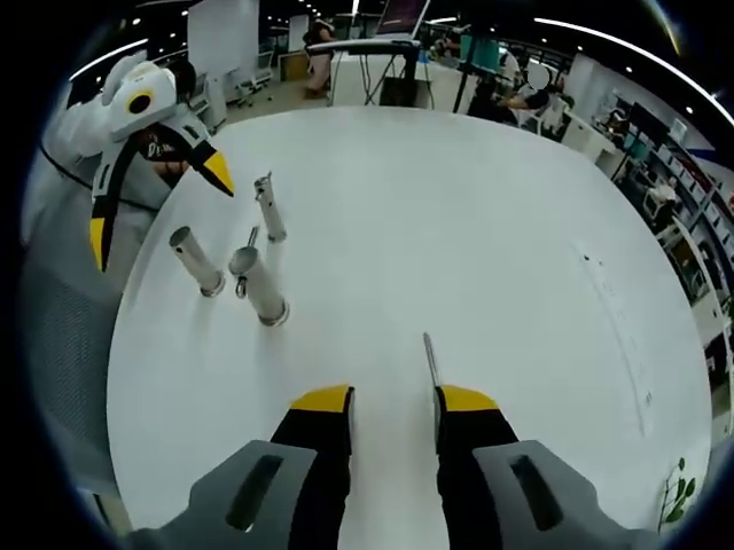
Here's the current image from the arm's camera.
estimated depth of the loose cotter seen at (x=429, y=358): 6.5 in.
range to the surface at (x=203, y=257): 5.9 in.
camera range to the surface at (x=248, y=143): 13.1 in.
